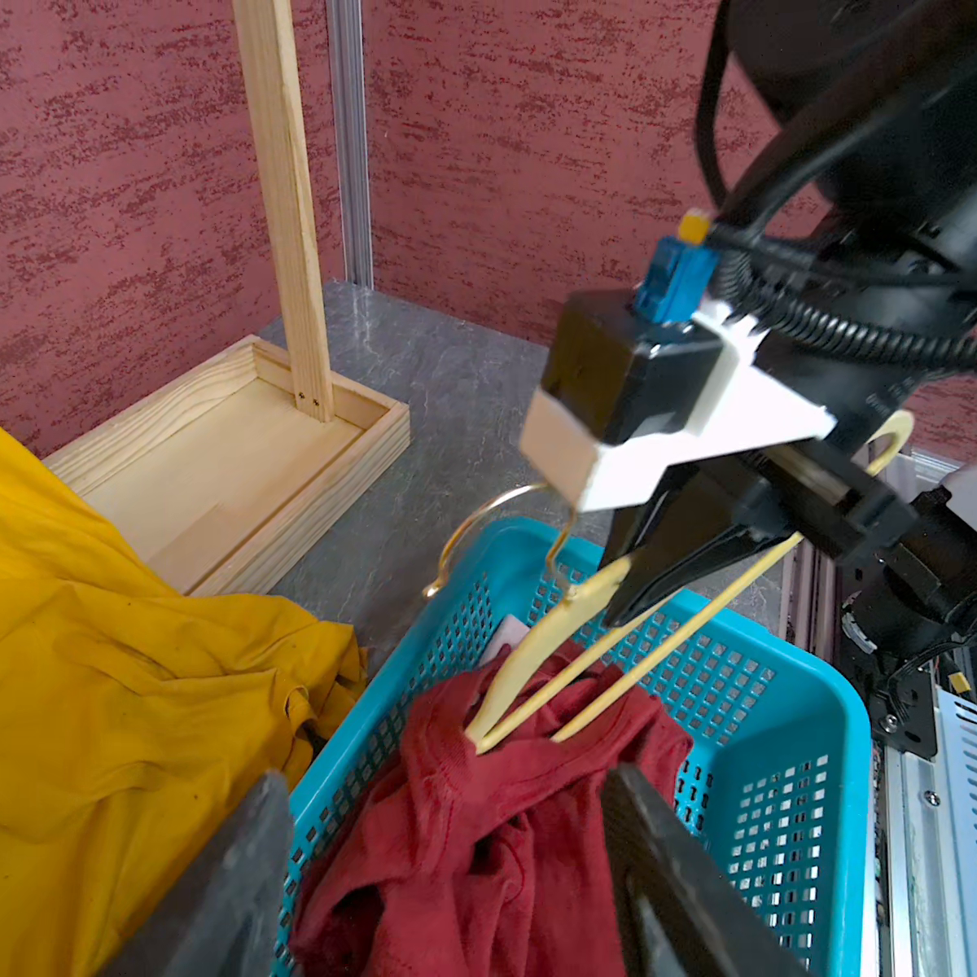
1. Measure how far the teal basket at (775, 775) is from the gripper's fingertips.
Approximately 366 millimetres.
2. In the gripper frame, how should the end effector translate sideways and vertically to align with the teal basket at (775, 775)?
Right: 216 millimetres / down: 235 millimetres.
